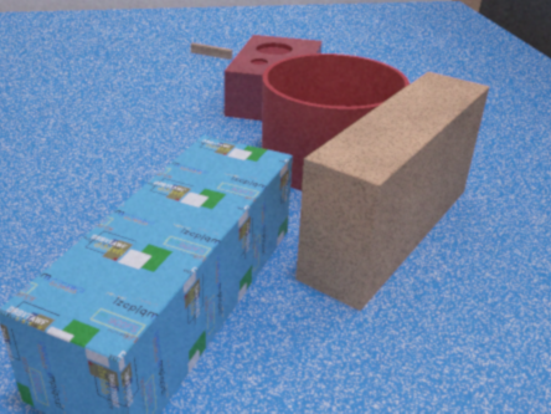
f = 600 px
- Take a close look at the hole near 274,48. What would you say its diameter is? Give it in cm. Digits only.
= 5
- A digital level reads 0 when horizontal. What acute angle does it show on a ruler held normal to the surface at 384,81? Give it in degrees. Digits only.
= 0
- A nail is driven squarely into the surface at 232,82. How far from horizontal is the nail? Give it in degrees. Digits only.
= 0
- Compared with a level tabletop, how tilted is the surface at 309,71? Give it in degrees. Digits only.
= 90
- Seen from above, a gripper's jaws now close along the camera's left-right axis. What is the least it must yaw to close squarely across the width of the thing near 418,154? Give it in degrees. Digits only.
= 34
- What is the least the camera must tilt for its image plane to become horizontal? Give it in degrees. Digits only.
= 56
